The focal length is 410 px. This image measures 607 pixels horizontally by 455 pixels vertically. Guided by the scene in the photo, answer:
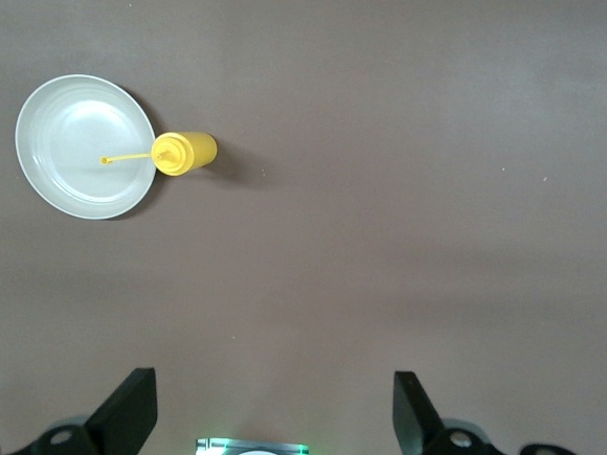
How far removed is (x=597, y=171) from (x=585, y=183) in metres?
0.023

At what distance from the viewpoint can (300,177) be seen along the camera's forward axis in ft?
1.953

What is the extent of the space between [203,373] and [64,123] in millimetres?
439

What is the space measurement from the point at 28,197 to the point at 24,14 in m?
0.252

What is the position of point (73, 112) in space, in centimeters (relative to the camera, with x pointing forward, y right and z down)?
(57.1, -32.4, -16.3)

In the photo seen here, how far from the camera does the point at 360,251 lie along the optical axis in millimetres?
620

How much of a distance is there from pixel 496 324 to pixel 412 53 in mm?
436

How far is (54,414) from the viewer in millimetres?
689

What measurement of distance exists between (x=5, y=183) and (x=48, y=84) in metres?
0.171

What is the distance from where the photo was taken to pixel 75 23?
55.1 cm

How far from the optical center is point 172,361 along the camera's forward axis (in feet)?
2.181

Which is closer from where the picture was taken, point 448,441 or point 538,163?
point 448,441

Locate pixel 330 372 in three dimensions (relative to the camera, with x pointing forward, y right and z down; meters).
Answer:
(0.667, 0.044, 0.241)

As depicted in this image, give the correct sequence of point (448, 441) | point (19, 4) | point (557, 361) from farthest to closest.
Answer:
point (557, 361)
point (19, 4)
point (448, 441)

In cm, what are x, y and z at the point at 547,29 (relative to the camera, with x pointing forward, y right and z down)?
(54.8, 33.3, -26.9)

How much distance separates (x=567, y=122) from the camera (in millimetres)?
575

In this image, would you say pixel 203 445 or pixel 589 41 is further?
pixel 203 445

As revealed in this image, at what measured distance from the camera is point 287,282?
0.632 m

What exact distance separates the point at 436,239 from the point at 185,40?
18.09 inches

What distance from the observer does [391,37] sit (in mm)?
552

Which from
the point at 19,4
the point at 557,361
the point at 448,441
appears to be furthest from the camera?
the point at 557,361

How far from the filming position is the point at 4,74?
567 millimetres

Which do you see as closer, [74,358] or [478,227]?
[478,227]
